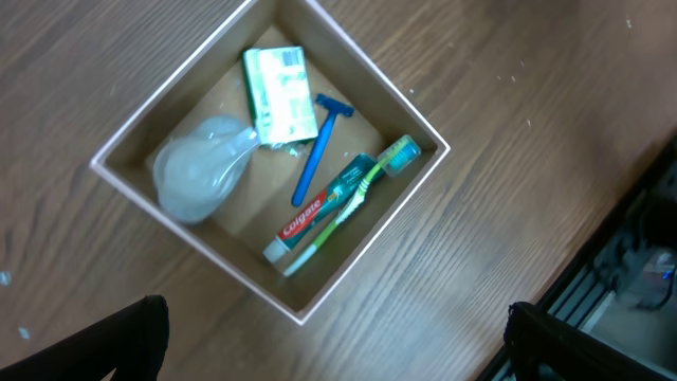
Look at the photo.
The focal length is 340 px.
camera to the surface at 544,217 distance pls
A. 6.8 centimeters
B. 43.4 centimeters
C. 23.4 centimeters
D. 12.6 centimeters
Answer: B.
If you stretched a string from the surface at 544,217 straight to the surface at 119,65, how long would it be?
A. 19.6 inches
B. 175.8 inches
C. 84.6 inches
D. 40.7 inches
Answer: A.
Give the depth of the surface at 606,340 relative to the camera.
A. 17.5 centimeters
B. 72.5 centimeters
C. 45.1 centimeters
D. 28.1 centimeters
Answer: C.
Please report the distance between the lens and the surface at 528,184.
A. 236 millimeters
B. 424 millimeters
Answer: B.
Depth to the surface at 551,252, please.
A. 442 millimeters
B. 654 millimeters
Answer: A.
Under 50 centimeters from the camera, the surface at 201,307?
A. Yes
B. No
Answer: A.
